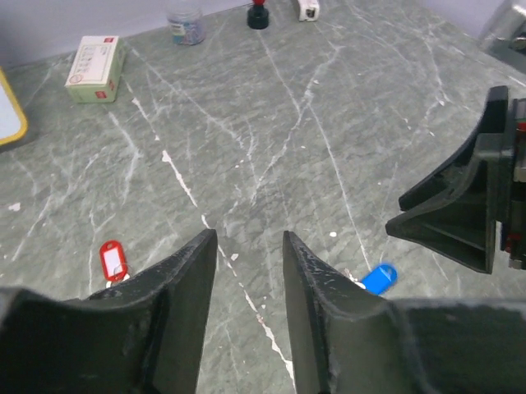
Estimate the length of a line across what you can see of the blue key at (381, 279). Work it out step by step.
Physical span ≈ 2.2 cm
Edge pixels: (373, 270), (388, 287)
Apparent span = √((388 - 373)² + (287 - 270)²) = 23 px
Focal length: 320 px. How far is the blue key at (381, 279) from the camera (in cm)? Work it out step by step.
Depth = focal length × physical span / apparent span = 320 × 2.2 / 23 = 30.6 cm
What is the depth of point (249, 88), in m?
0.49
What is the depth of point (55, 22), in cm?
50.8
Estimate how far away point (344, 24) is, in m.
0.60
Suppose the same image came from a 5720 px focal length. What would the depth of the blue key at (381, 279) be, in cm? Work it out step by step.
Depth = focal length × physical span / apparent span = 5720 × 2.2 / 23 = 547.1 cm
